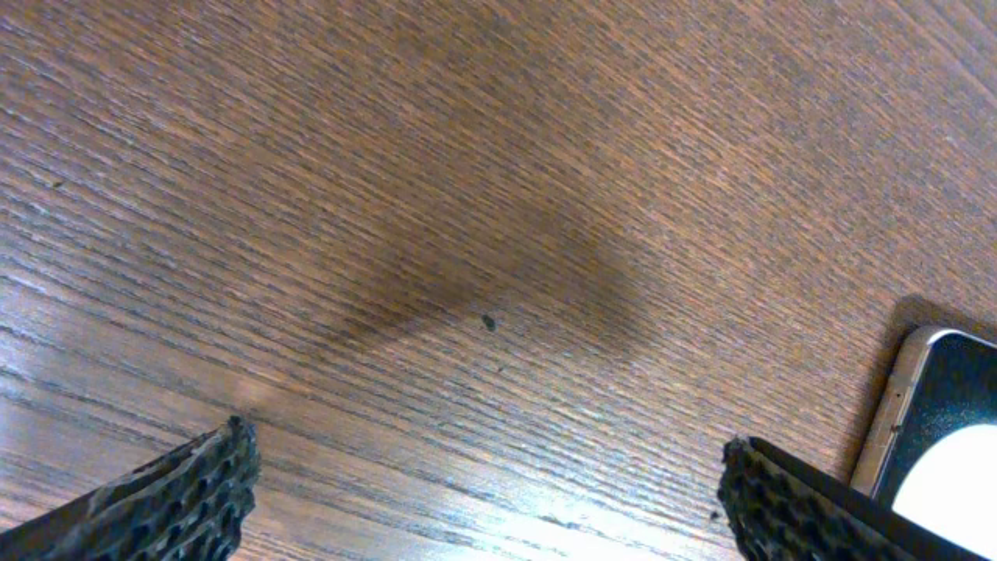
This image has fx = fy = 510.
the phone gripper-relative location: Right 5 inches, down 1 inch, forward 1 inch
